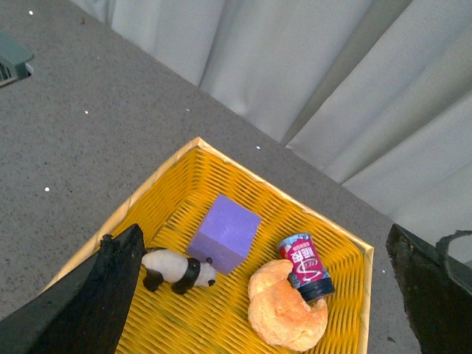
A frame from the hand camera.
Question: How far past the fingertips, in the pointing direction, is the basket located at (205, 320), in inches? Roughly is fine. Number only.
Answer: 5

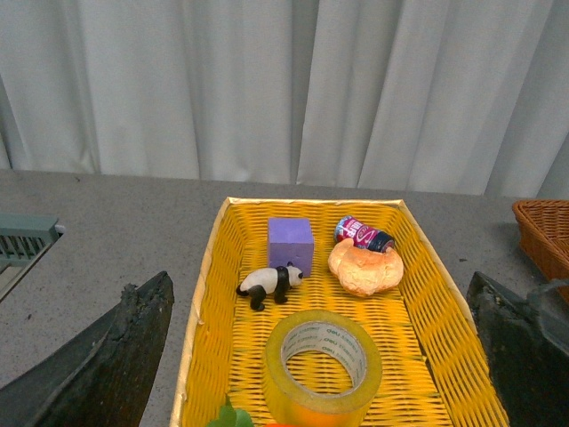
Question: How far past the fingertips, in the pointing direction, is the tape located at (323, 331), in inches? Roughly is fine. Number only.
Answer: 7

